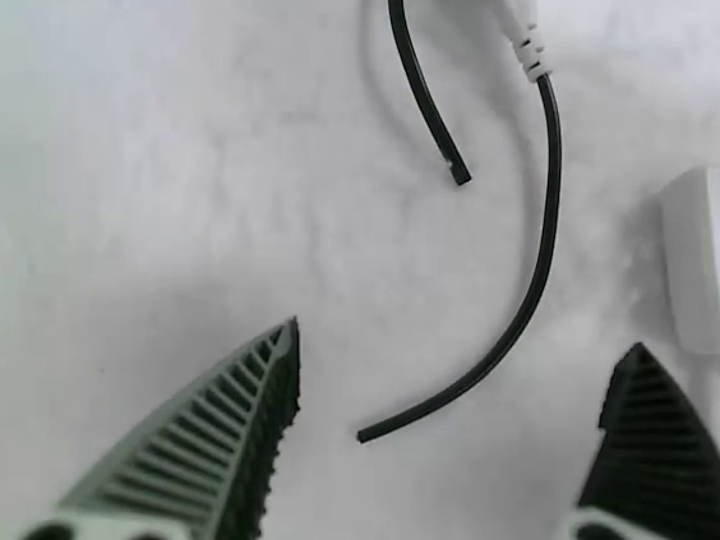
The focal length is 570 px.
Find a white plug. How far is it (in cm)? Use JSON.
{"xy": [704, 201], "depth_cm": 16.4}
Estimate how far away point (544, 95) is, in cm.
17.5
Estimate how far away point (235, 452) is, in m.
0.087
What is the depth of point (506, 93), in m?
0.183
